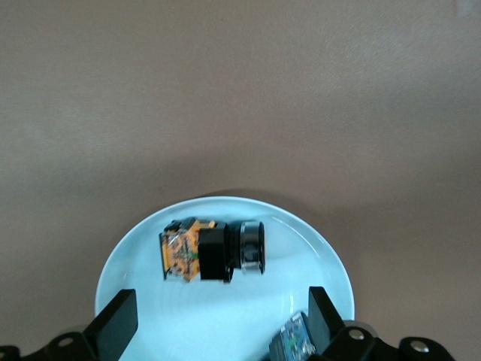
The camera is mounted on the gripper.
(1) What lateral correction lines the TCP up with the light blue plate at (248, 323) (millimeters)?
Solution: 15mm to the right
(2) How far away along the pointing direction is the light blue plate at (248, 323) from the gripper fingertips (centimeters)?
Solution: Approx. 6.1cm
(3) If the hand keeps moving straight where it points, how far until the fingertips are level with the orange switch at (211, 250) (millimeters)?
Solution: Approx. 21mm
